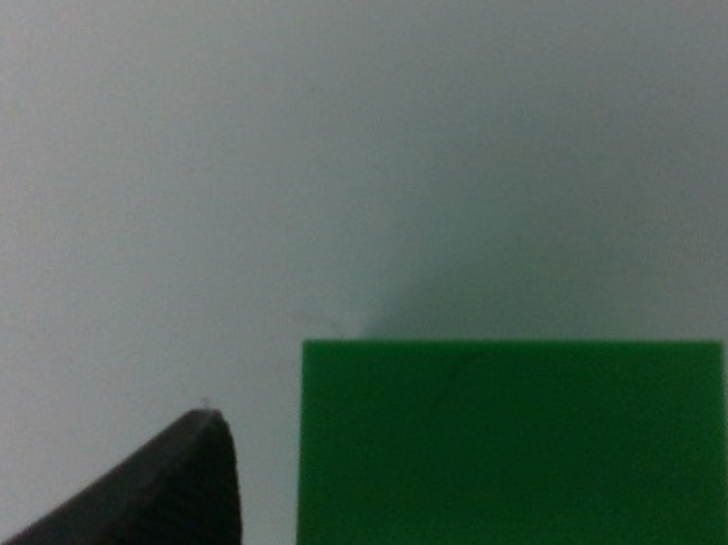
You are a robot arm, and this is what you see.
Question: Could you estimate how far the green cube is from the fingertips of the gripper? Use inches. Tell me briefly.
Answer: About 0.3 inches from the green cube.

